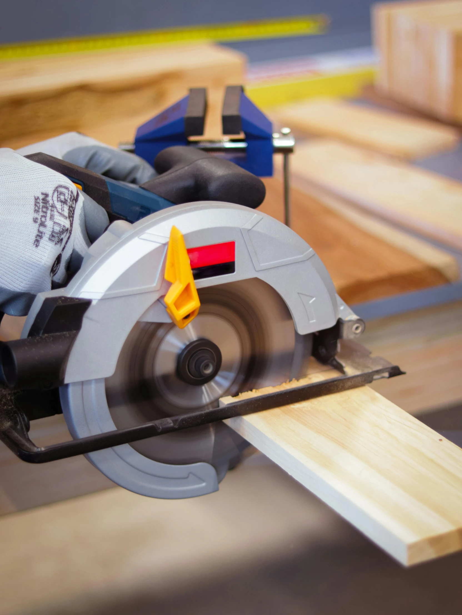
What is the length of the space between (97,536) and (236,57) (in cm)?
220

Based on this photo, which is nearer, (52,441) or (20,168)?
(20,168)

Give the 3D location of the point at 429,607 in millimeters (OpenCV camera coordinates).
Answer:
(333, 505, 1125)

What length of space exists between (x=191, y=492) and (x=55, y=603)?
0.98ft

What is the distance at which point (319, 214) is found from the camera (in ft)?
7.84

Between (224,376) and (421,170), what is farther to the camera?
(421,170)

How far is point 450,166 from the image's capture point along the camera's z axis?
3.12 meters

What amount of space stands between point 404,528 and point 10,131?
7.18ft

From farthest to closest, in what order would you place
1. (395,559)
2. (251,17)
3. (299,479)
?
(251,17), (299,479), (395,559)

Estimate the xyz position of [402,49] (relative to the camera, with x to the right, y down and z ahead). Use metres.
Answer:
(1.06, -1.59, 4.12)

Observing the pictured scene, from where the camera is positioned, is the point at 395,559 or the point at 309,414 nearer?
the point at 395,559

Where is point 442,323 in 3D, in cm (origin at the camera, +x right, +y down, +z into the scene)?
(58, 4, 185)

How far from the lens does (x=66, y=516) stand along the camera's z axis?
4.27ft

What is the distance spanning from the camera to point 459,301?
1938 millimetres

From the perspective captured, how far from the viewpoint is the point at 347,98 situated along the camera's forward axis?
4602 millimetres

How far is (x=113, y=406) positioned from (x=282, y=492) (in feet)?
1.52

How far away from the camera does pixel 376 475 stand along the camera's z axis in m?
0.91

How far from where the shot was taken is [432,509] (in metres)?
0.84

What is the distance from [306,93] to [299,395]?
13.5 ft

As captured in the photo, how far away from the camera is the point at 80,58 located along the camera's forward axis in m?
3.04

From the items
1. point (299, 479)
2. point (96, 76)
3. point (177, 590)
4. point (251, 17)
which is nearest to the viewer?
point (299, 479)

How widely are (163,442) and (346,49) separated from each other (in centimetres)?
544

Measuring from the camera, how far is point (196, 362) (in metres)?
1.06
